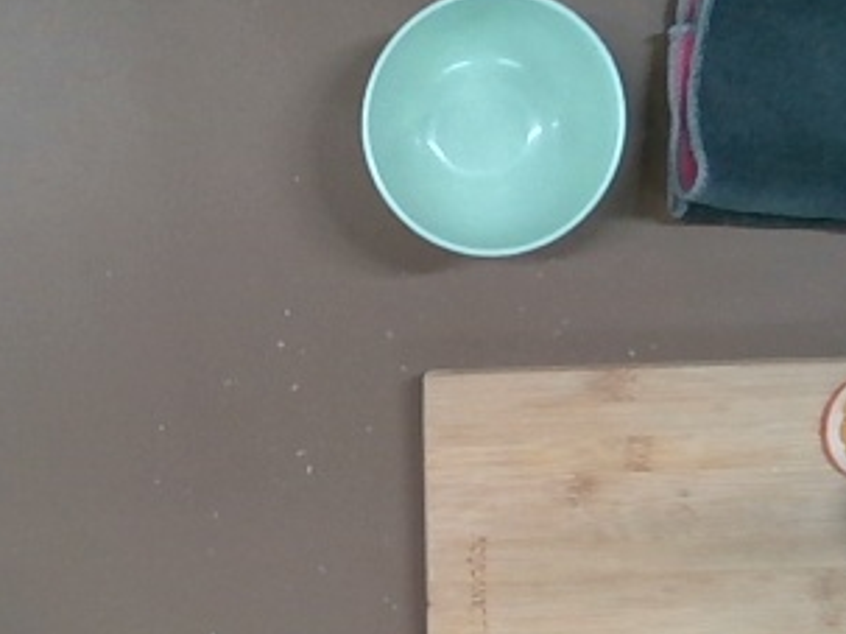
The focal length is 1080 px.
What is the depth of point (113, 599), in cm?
59.4
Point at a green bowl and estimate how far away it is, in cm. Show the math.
Position in the image: (492, 115)
Endpoints: (364, 121), (624, 121)
Apparent size = 624 - 364 = 260 px
True size ≈ 12.0 cm
Depth = focal length · true size / apparent size = 1080 · 12.0 / 260 = 49.8 cm
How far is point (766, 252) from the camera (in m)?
0.556
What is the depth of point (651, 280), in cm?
55.9
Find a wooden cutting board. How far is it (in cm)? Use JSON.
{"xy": [649, 534], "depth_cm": 56.7}
